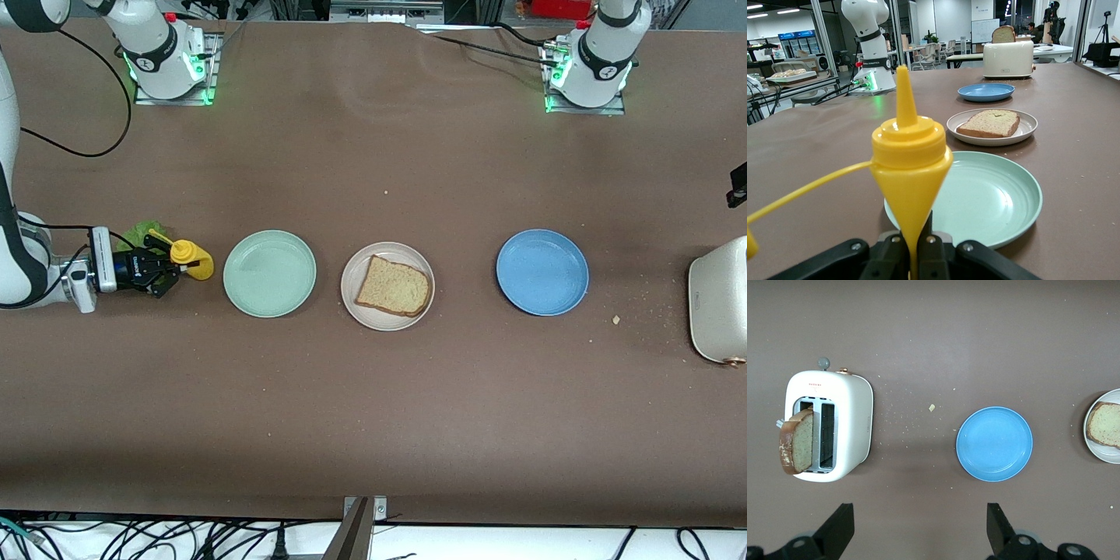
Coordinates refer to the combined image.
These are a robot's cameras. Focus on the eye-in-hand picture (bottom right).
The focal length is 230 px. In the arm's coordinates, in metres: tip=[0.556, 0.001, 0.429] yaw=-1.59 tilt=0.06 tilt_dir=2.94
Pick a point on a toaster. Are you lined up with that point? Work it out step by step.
Toaster: at (845, 426)
Where the gripper would land: (933, 421)
Gap right in the image ≈ -0.167 m
Gap up in the image ≈ 0.016 m, ignoring height (the point only appears below the landing spot because of the viewpoint)
Image right, in the arm's axes = (cos(yaw), sin(yaw)) = (cos(-1.59), sin(-1.59)) = (-0.019, -1.000)
Image up, in the arm's axes = (-sin(yaw), cos(yaw)) = (1.000, -0.019)
Move = gap right · image right + gap up · image up = -0.167 · (-0.019, -1.000) + 0.016 · (1.000, -0.019) = (0.019, 0.167) m
New position = tip + move = (0.556, 0.001) + (0.019, 0.167) = (0.575, 0.168) m
Length of the move = √(0.019² + 0.167²) = 0.168 m
Lined up (within 0.02 m)? 0.168 ≥ 0.02, so no
